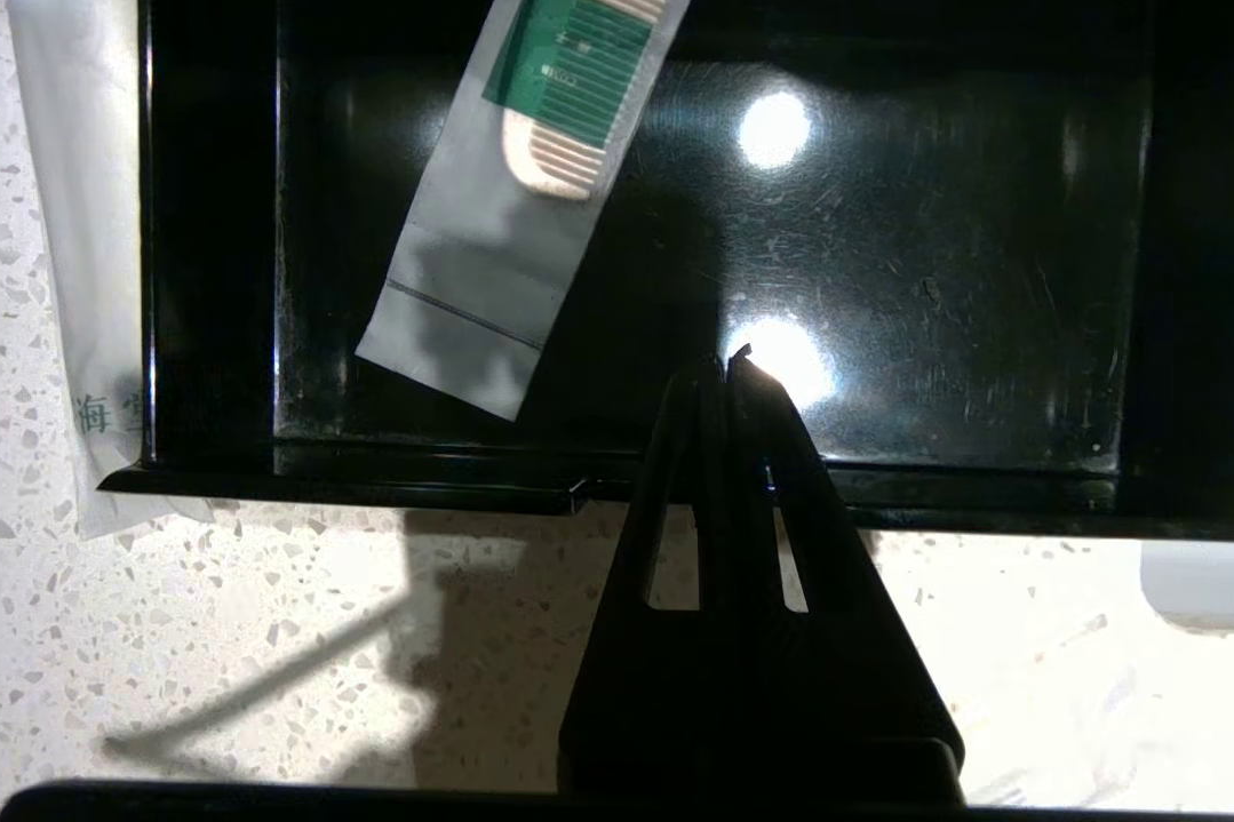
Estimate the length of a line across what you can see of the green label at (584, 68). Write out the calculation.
True size: about 2.9 cm
Edge pixels: (508, 35), (628, 88)
Apparent size = sqrt((628 - 508)^2 + (88 - 35)^2) = 131 px
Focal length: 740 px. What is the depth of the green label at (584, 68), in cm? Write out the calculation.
Depth = focal length * true size / apparent size = 740 * 2.9 / 131 = 16.4 cm
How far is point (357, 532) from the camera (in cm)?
18.8
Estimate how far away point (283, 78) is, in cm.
17.4
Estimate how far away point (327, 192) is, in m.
0.176
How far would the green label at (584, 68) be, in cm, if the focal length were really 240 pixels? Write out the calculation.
Depth = focal length * true size / apparent size = 240 * 2.9 / 131 = 5.3 cm
